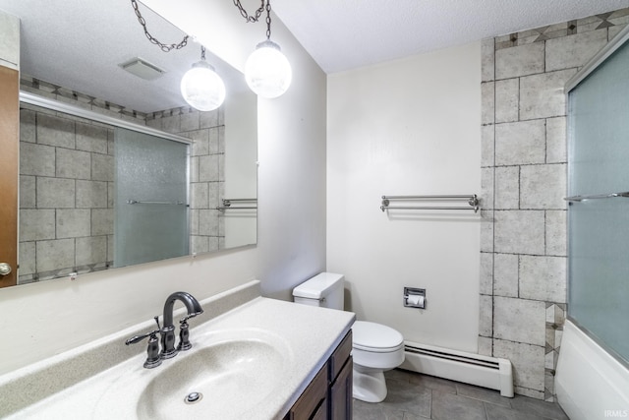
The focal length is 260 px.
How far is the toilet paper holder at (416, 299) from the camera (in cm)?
205.9
